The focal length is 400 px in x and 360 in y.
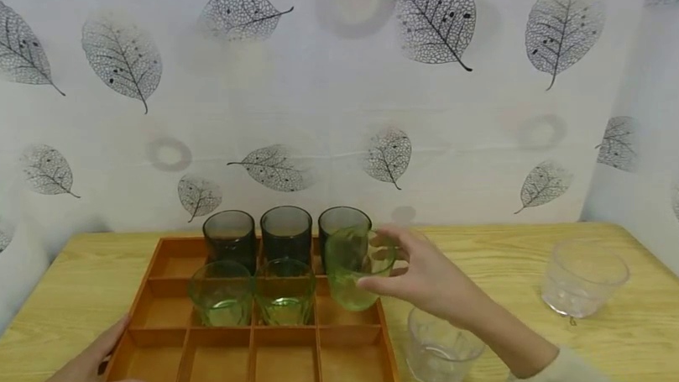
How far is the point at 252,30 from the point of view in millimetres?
496

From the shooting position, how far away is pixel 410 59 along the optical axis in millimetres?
548

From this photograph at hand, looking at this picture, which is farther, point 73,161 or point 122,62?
point 73,161

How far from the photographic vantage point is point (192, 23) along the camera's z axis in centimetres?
47.9

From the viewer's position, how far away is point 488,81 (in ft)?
1.919

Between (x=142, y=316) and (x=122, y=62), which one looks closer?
(x=122, y=62)

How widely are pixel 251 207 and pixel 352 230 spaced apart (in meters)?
0.240

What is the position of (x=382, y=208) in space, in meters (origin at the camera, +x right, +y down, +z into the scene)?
(0.072, 0.034, 0.725)

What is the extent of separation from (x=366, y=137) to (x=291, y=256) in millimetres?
238

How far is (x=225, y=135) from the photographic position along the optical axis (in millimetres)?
600

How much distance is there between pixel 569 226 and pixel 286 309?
518 mm

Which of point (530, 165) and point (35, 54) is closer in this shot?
point (35, 54)

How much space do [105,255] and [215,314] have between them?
28.8 cm

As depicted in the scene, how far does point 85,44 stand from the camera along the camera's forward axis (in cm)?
46.6

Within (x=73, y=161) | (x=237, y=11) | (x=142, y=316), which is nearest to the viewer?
(x=237, y=11)

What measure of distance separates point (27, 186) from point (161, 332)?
357 millimetres

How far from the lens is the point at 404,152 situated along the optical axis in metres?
0.651

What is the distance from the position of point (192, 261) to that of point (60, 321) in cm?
21.0

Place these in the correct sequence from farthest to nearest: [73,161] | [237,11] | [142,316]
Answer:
[73,161], [142,316], [237,11]

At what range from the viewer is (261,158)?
0.632m

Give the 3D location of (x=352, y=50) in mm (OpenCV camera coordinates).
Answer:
(17, -210, 532)

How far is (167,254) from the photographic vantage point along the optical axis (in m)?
0.644

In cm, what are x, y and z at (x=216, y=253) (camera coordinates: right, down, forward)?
(-17.6, 10.0, 55.8)
